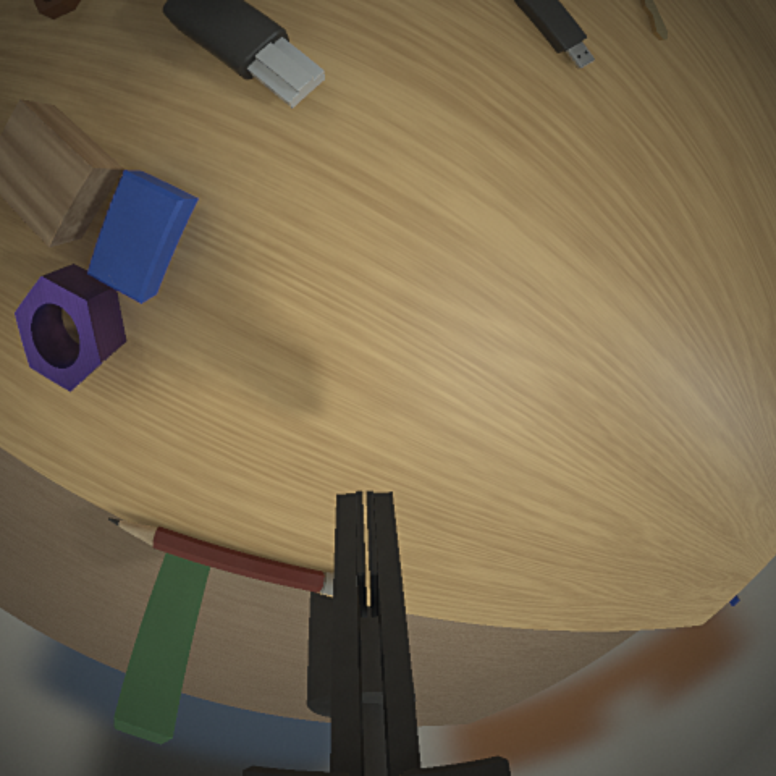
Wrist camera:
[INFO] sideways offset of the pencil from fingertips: Left by 5.7 cm.
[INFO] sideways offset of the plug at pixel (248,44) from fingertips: Left by 2.6 cm.
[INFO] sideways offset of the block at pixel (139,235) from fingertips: Left by 5.7 cm.
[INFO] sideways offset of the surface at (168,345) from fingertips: Left by 6.0 cm.
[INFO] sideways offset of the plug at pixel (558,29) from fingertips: Right by 5.5 cm.
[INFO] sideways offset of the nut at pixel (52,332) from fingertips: Left by 10.1 cm.
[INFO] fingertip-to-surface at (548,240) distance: 9.4 cm.
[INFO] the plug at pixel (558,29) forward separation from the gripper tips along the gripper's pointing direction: 4.2 cm.
